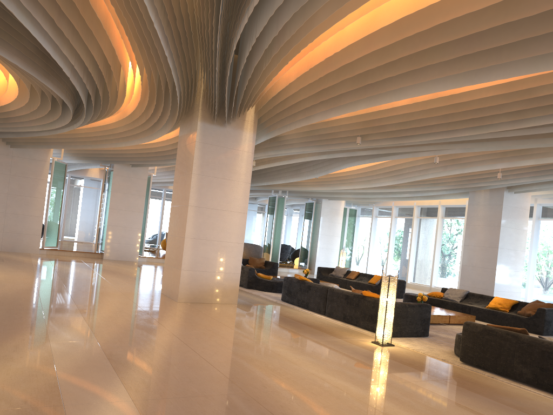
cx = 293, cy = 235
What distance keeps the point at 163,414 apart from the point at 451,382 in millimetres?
3369

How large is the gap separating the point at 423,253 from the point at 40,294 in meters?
15.2

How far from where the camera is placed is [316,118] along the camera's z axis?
8278 mm

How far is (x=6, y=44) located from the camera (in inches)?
258

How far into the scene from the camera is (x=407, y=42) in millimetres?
5699

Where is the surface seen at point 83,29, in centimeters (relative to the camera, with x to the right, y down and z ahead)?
(-274, -269, 627)

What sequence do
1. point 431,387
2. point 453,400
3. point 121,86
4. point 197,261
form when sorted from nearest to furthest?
point 453,400 → point 431,387 → point 197,261 → point 121,86

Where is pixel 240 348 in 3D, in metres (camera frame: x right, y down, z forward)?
(-0.67, 1.42, 6.02)

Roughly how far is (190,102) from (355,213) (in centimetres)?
1502

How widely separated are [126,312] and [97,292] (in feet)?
6.80

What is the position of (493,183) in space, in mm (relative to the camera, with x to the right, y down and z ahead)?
(5374, -1373, 12854)

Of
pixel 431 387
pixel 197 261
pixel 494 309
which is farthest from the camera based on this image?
pixel 494 309

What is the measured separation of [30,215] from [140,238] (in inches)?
147

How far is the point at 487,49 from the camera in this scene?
536cm

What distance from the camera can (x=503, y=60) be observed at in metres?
5.20

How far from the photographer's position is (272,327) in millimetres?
7711

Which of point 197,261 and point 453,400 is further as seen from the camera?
point 197,261

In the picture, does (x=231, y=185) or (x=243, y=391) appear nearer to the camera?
(x=243, y=391)

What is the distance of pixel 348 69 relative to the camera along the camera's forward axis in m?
6.67

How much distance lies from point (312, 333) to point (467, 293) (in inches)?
262

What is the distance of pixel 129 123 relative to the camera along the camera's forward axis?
1208cm

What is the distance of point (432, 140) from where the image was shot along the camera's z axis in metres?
8.86

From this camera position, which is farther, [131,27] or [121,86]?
[121,86]
